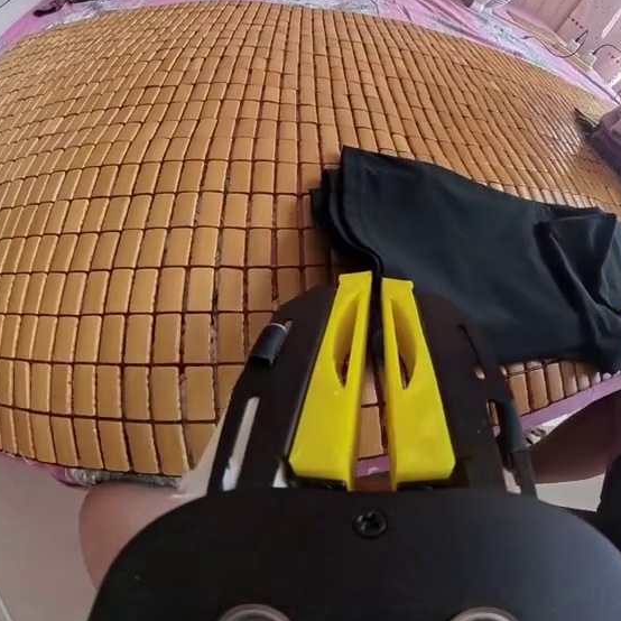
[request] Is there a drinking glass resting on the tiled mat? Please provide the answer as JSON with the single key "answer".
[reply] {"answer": "no"}
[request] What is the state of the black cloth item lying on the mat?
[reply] The black cloth item is folded.
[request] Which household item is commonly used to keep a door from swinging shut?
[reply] A doorstop
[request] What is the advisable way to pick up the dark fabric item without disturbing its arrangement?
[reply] Grip all layers together and lift slowly
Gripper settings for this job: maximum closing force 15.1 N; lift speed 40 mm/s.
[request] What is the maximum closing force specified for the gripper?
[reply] 15.1 N
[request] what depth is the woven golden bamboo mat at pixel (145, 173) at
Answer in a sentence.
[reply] I'd estimate 0.317 m.
